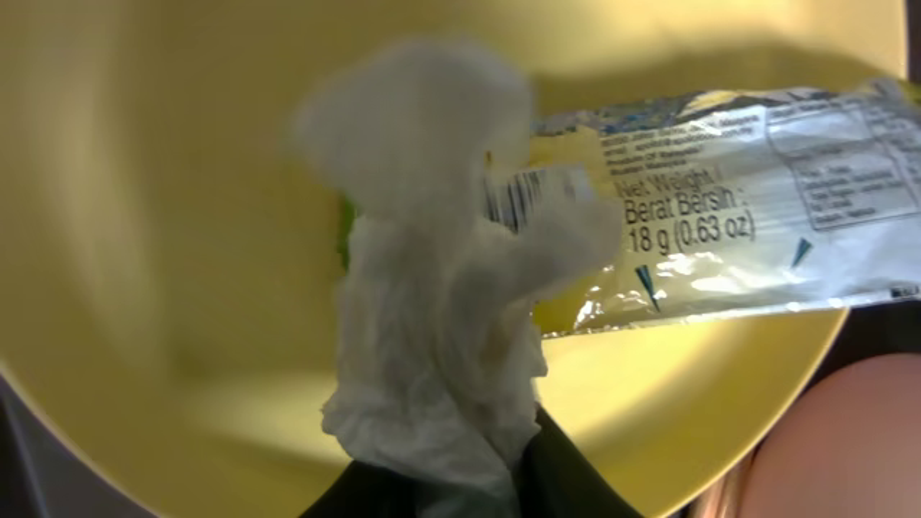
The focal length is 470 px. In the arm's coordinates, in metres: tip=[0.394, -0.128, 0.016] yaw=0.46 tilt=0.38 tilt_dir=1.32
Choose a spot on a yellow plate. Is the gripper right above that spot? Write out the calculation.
Yellow plate: pixel (167, 222)
Spot straight below the gripper: (460, 425)
Gap right in the picture ≈ -0.056 m
Gap up in the picture ≈ 0.040 m
Picture right, in the arm's axes = (cos(yaw), sin(yaw)) = (cos(0.46), sin(0.46)) = (0.896, 0.444)
Picture up, in the arm's axes = (-sin(yaw), cos(yaw)) = (-0.444, 0.896)
Move = gap right · picture right + gap up · picture up = -0.056 · (0.896, 0.444) + 0.040 · (-0.444, 0.896) = (-0.068, 0.011) m
Goal = tip + move = (0.394, -0.128) + (-0.068, 0.011) = (0.326, -0.117) m
Length of the move = √((-0.068)² + 0.011²) = 0.069 m
Lined up (within 0.02 m)? 0.069 ≥ 0.02, so no
